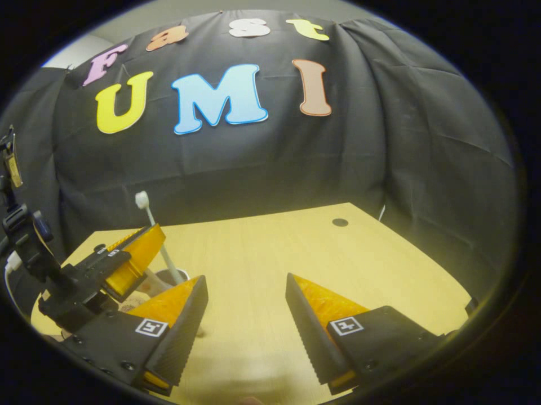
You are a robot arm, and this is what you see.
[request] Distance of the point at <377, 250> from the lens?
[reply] It's roughly 38.6 centimeters from the lens.
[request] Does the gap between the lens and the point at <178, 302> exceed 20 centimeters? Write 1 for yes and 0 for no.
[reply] 0
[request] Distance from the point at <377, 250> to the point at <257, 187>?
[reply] I'd say 47.1 centimeters.
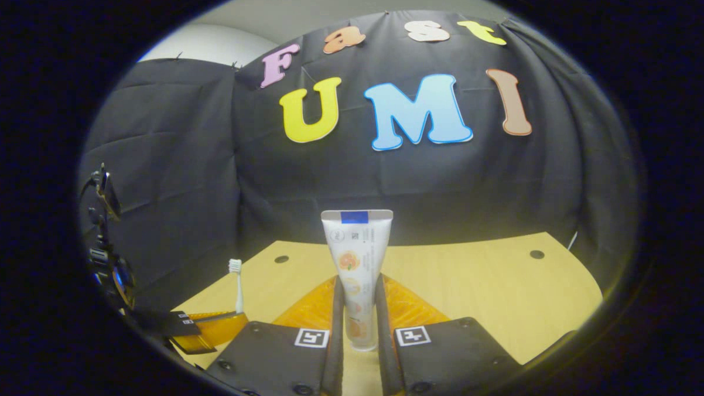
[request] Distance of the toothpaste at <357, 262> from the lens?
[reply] It's roughly 11.9 centimeters from the lens.
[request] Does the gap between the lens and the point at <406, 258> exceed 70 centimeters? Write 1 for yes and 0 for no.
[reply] 0
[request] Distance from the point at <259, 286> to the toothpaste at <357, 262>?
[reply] I'd say 46.5 centimeters.
